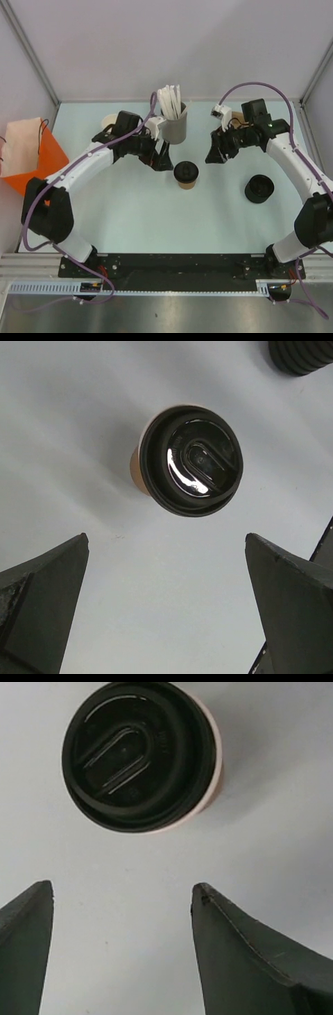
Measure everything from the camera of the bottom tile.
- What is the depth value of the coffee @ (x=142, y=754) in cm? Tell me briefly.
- 23.9 centimeters from the camera.
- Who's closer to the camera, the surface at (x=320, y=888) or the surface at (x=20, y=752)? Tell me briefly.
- It's the surface at (x=320, y=888).
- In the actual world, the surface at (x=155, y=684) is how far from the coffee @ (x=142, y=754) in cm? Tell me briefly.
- Roughly 4.2 centimeters in a straight line.
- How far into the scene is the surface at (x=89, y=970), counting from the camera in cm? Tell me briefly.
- Depth: 37.4 centimeters.
